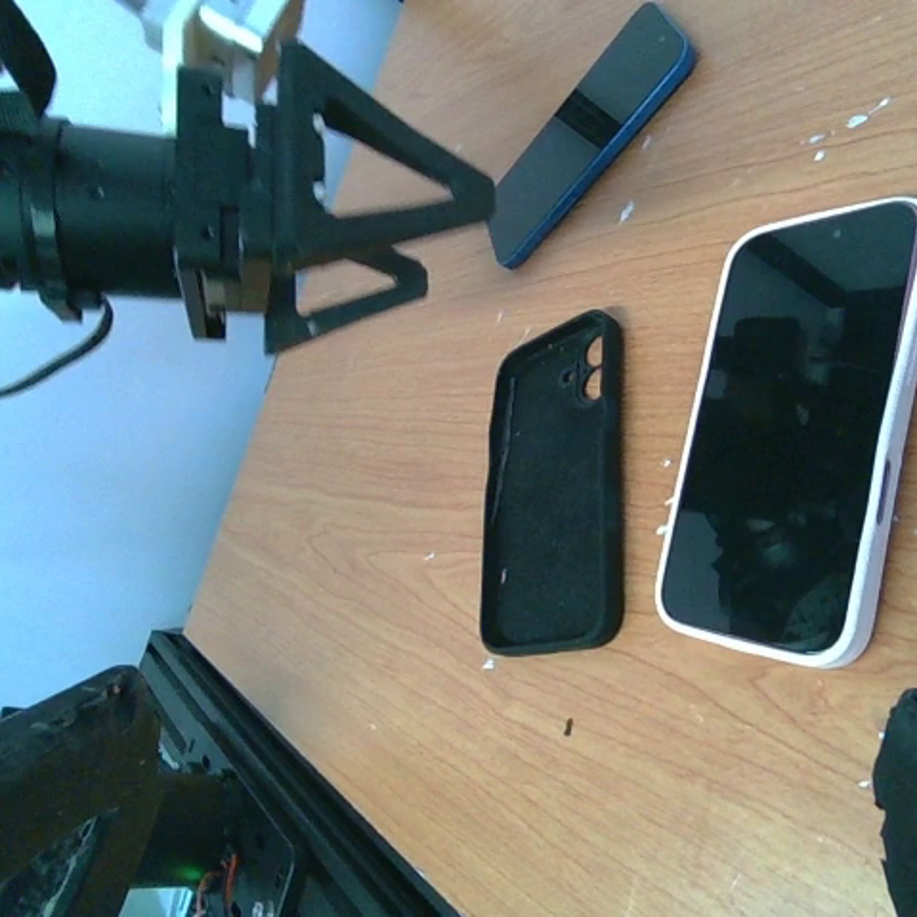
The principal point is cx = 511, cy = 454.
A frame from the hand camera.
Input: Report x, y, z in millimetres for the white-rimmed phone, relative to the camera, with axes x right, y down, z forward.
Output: (82, 31, 233)
